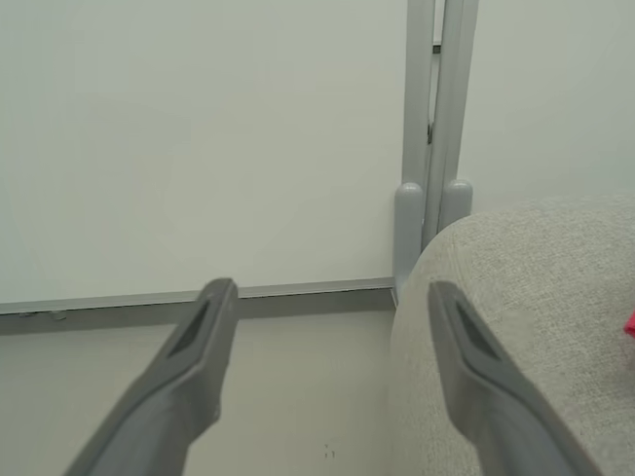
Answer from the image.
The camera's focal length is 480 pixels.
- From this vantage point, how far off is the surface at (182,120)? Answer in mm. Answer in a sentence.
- The surface at (182,120) has a depth from the camera of 605 mm.
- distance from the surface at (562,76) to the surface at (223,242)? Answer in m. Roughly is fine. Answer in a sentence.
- The straight-line distance between the surface at (562,76) and the surface at (223,242) is 0.50 m.
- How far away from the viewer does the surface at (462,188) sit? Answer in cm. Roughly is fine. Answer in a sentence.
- From the lens, the surface at (462,188) is about 66 cm away.
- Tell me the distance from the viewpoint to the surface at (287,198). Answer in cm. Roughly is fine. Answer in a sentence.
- The camera is separated from the surface at (287,198) by 66 cm.
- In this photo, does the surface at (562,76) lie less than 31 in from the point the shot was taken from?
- yes
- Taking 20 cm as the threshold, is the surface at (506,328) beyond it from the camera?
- yes
